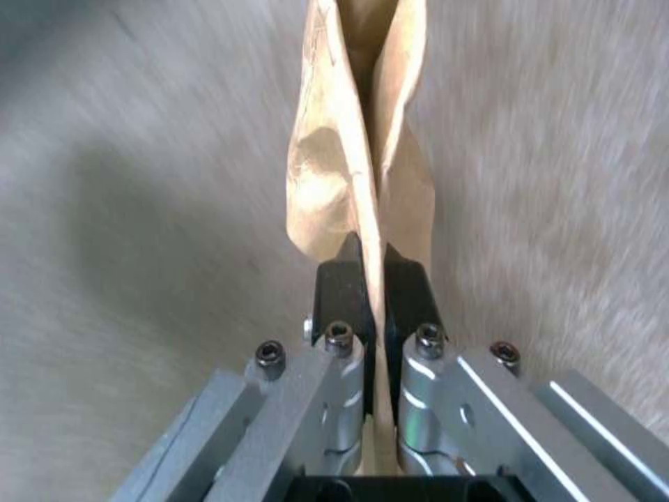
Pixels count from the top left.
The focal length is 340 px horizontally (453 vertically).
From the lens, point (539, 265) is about 11 inches away.
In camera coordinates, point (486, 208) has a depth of 12 inches.
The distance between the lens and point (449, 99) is 12 inches.
